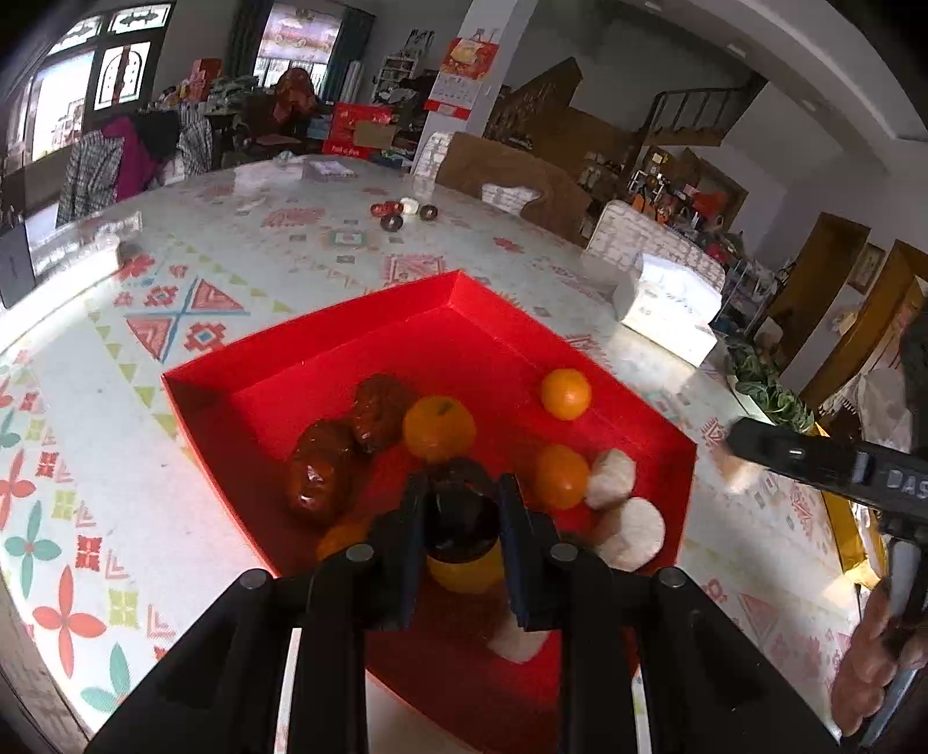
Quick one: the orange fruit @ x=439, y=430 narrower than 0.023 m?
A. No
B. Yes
A
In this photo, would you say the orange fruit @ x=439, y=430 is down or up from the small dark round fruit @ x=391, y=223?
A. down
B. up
A
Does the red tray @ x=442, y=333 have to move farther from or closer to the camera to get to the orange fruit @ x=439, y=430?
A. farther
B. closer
B
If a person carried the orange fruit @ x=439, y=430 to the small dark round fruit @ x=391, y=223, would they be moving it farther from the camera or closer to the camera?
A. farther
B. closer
A
